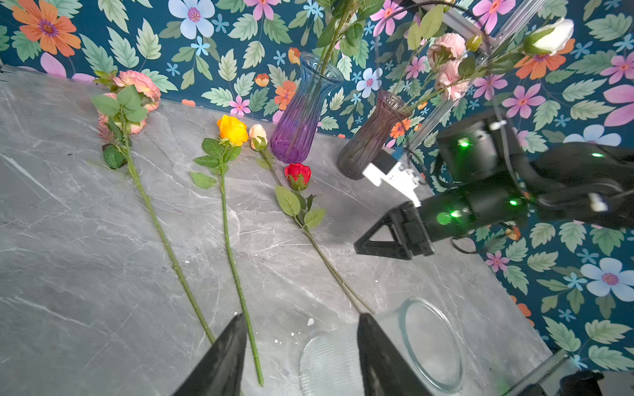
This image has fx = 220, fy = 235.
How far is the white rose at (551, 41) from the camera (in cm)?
36.4
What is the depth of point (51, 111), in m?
0.402
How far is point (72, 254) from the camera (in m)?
0.290
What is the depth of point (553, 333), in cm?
58.7
